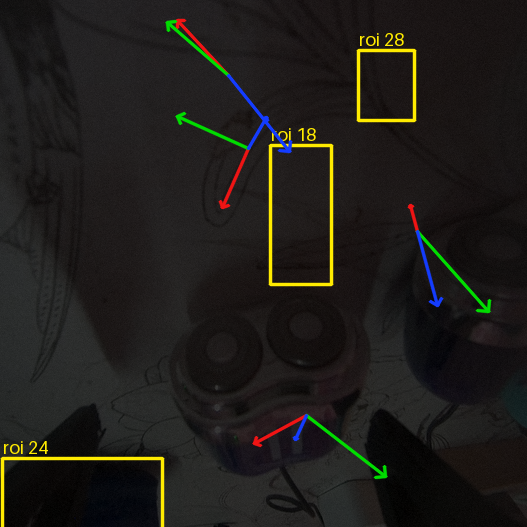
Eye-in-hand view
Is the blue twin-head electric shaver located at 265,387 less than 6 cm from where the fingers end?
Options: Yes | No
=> Yes
